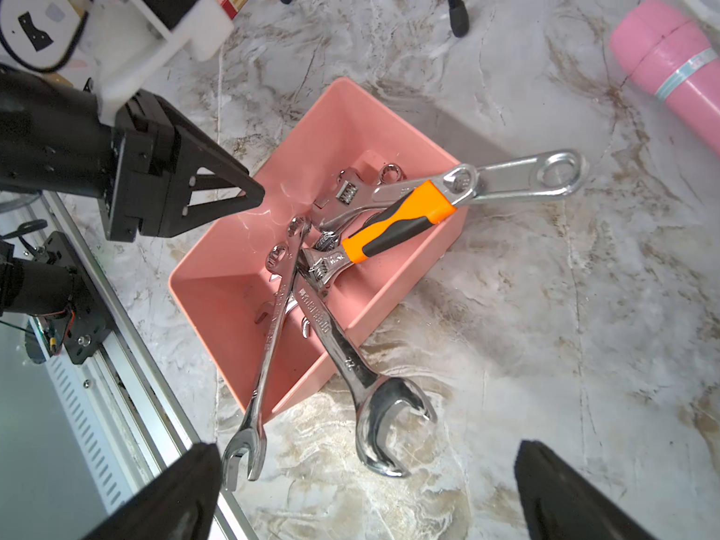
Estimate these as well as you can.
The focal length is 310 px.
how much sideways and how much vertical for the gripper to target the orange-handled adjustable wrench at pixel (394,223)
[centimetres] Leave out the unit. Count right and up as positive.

[2, 2]

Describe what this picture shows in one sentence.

A pink open bin holding several metal wrenches, one with an orange and black handle, sits on a marble-patterned surface with a black robot gripper to its left.

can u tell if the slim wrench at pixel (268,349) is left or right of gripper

left

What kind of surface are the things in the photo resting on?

A marble-patterned surface

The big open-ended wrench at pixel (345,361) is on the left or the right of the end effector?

left

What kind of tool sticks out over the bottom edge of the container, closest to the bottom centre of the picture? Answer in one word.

Wrench

